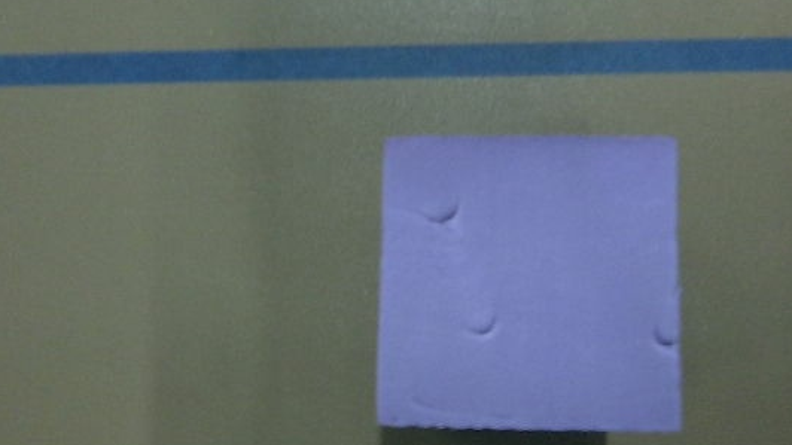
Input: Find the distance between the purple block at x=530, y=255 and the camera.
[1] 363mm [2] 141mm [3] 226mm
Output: 2
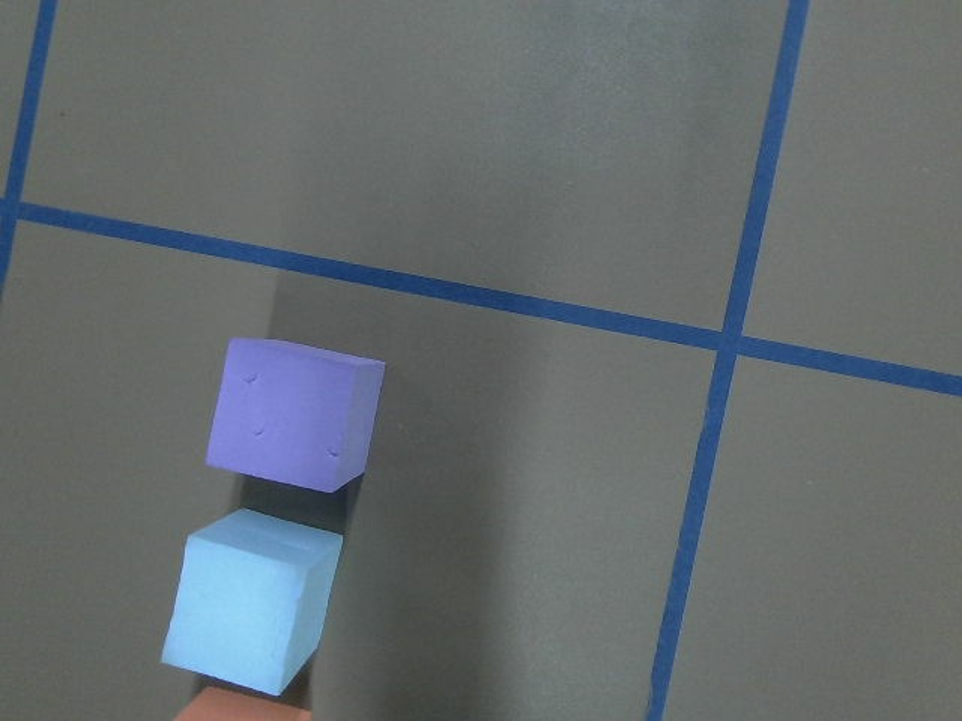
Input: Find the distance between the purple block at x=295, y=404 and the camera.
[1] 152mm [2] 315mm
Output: 2
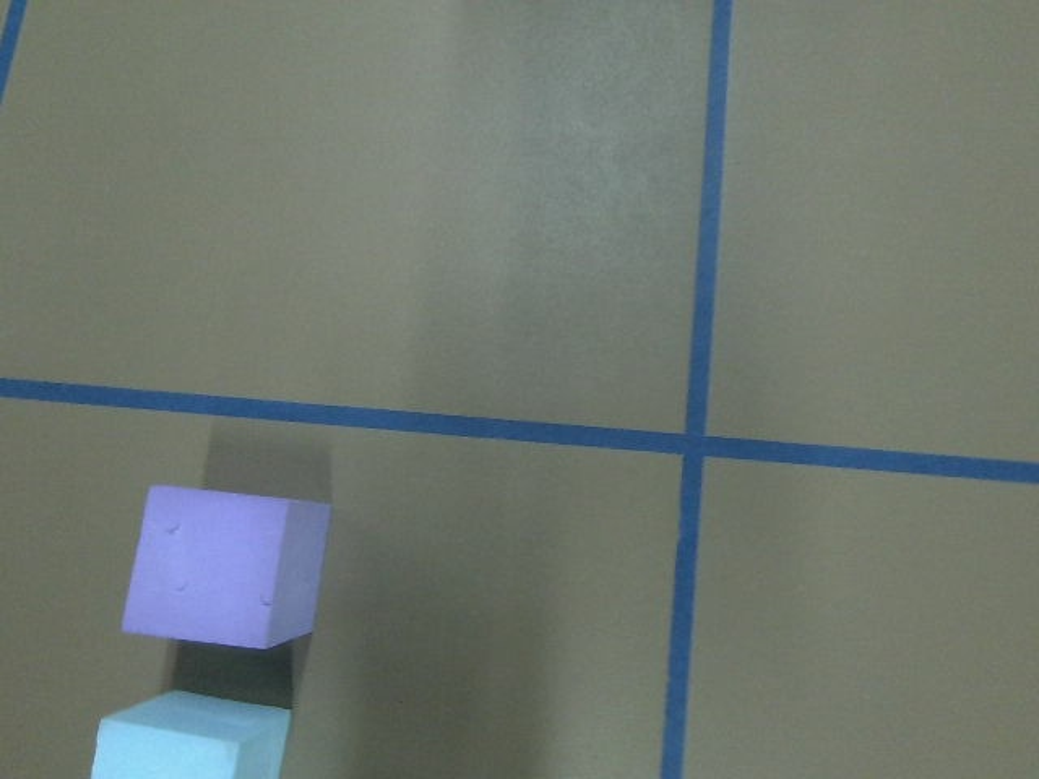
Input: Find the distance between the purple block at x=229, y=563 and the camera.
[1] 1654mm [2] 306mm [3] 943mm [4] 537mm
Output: 2
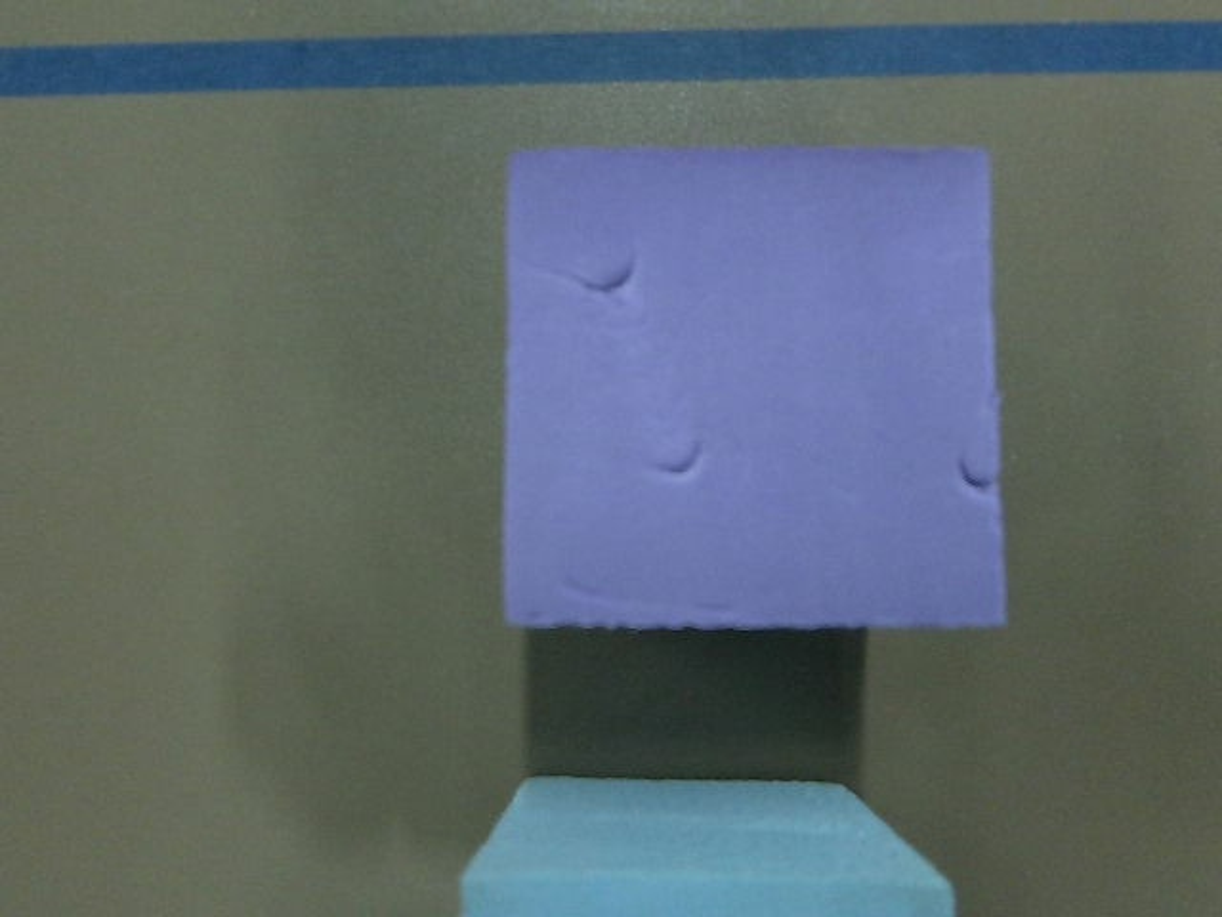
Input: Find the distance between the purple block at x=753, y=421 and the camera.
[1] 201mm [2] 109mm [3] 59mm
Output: 2
